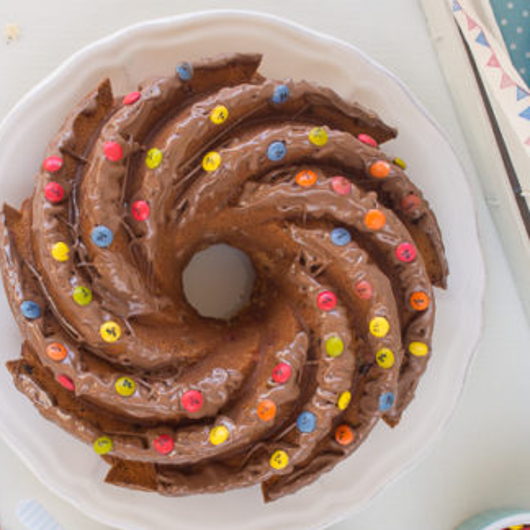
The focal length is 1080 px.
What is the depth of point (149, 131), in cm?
55.4
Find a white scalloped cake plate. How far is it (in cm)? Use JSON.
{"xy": [2, 331], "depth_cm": 59.6}
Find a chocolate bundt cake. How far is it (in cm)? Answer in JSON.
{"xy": [293, 313], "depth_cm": 56.6}
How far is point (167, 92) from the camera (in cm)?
54.7
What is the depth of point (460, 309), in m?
0.615
